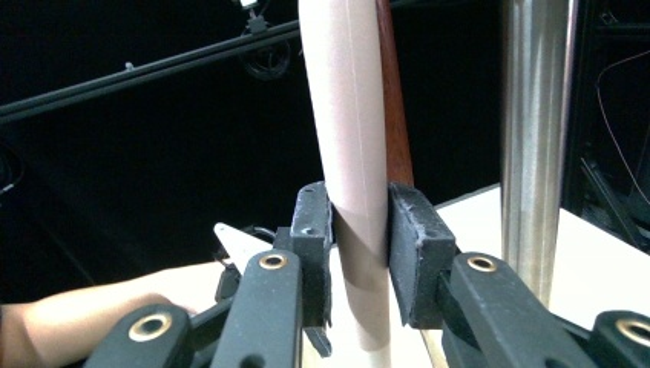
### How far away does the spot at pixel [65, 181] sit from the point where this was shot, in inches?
41.7 inches

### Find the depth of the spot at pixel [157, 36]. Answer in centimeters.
91.9 centimeters

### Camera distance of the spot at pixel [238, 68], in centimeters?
100.6 centimeters

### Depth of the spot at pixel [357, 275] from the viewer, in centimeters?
10.3 centimeters

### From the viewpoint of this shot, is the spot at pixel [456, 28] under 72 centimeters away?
no

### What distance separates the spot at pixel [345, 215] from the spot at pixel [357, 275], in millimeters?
24 millimeters

